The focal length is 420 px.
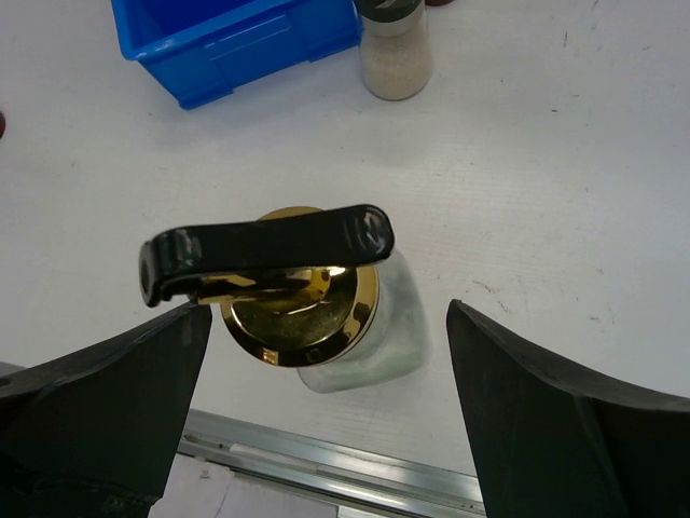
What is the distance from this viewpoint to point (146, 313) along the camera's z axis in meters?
0.38

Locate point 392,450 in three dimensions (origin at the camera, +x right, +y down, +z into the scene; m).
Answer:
(0.036, 0.142, 0.322)

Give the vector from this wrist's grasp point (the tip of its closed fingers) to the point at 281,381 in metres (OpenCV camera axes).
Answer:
(-0.046, 0.079, 0.198)

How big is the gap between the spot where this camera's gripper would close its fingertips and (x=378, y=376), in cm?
19.6

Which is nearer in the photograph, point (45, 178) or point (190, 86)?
point (190, 86)

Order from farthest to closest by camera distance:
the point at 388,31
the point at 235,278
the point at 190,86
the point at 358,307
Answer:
the point at 190,86 > the point at 388,31 > the point at 358,307 > the point at 235,278

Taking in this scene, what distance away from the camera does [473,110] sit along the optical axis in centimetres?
36.4

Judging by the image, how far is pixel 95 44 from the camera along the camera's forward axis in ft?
1.49

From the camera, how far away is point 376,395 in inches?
13.07

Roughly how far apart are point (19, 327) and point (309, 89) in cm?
35.9

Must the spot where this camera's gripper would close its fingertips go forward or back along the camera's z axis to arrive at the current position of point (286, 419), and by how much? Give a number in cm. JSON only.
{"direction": "forward", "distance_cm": 19.1}

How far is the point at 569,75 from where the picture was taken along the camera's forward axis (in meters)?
0.35

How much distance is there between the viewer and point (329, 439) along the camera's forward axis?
0.33m

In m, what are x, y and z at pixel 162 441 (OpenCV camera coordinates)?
(-0.050, 0.048, 0.114)

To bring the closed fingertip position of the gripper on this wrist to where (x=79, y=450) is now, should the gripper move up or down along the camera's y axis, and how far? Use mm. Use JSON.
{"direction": "down", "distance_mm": 18}

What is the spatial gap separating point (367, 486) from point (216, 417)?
135mm

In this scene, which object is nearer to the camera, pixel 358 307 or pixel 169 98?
pixel 358 307

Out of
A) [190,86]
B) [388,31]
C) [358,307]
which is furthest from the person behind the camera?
[190,86]

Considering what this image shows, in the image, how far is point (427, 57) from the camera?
13.78 inches

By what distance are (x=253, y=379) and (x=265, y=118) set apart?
0.24 metres

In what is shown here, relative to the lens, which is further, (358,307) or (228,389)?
(228,389)

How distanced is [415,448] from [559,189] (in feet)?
0.77

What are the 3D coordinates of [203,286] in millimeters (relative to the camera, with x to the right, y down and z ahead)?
(-21, 3, 62)

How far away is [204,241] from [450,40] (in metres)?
0.40

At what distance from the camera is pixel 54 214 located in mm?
420

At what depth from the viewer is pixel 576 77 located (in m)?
0.35

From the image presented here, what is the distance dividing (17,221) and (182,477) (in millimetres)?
309
